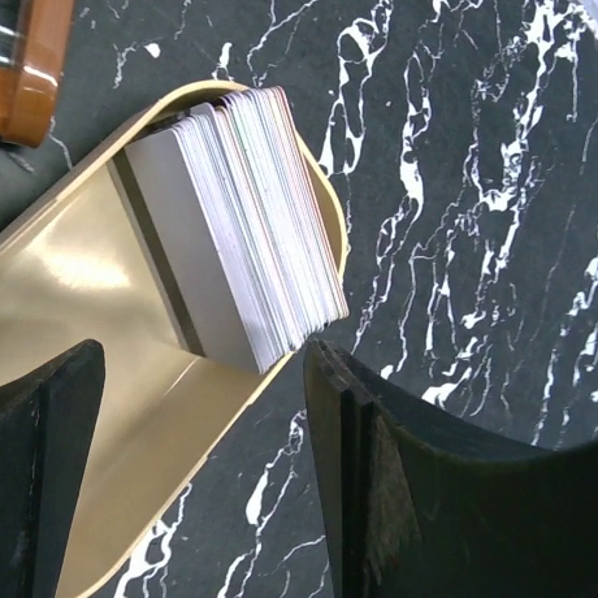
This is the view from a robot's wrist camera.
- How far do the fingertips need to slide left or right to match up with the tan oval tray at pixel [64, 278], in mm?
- 53 mm left
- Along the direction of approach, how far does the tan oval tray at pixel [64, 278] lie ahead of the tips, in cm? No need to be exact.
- roughly 4 cm
